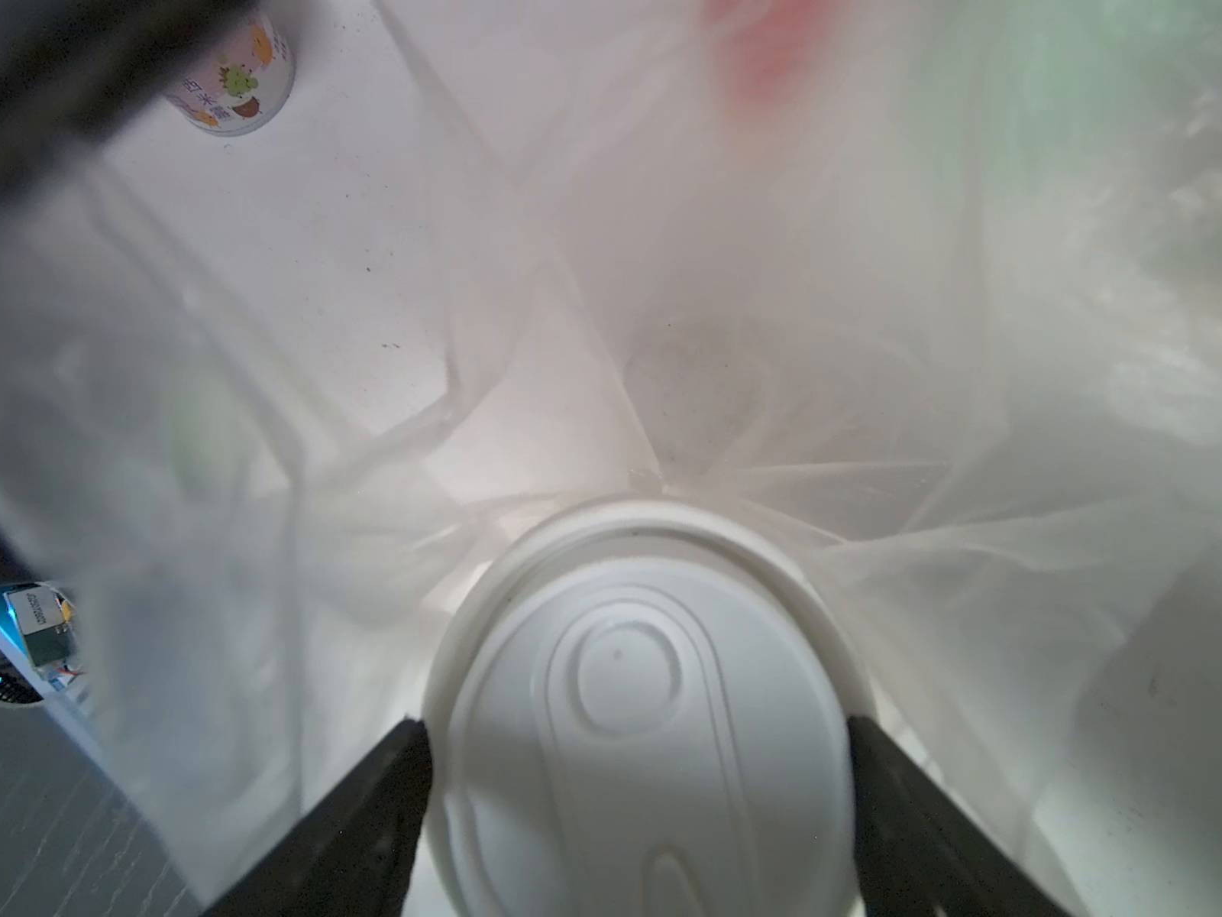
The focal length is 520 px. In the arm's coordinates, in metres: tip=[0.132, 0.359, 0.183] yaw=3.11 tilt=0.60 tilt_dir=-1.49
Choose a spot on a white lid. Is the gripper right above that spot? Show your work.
White lid: at (647, 778)
Going straight down, the gripper lands at: (639, 739)
Gap right in the image ≈ 0.001 m
Gap up in the image ≈ -0.007 m
Image right, in the arm's axes = (cos(yaw), sin(yaw)) = (cos(3.11), sin(3.11)) = (-1.000, 0.032)
Image up, in the arm's axes = (-sin(yaw), cos(yaw)) = (-0.032, -1.000)
Move = gap right × image right + gap up × image up = 0.001 × (-1.000, 0.032) + (-0.007) × (-0.032, -1.000) = (-0.001, 0.007) m
New position = tip + move = (0.132, 0.359) + (-0.001, 0.007) = (0.131, 0.366) m
Distance to move = √((-0.001)² + 0.007²) = 0.007 m
Lined up (within 0.02 m)? 0.007 < 0.02, so yes
